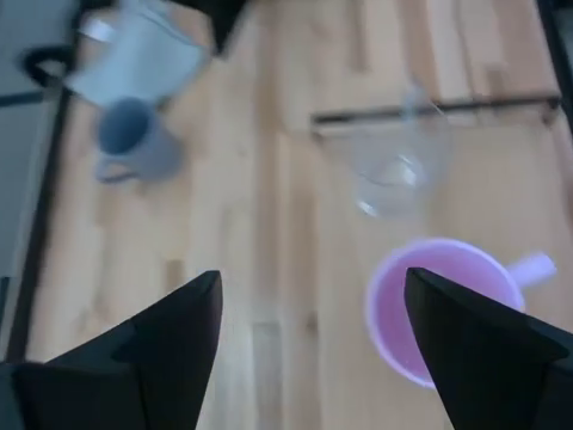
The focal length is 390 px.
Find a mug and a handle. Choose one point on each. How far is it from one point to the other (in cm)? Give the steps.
Mug: pixel (151, 142), depth ≈ 47.9 cm
Handle: pixel (533, 269), depth ≈ 43.3 cm
Gap across the image ≈ 47.0 cm
Depth gap = 47.9 − 43.3 = 4.6 cm
Straight-line distance = √(gap across the image² + depth gap²) = √(47.0² + 4.6²) = 47.2 cm
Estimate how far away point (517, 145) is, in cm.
48.2
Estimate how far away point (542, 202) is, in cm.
45.5
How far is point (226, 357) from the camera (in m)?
0.472
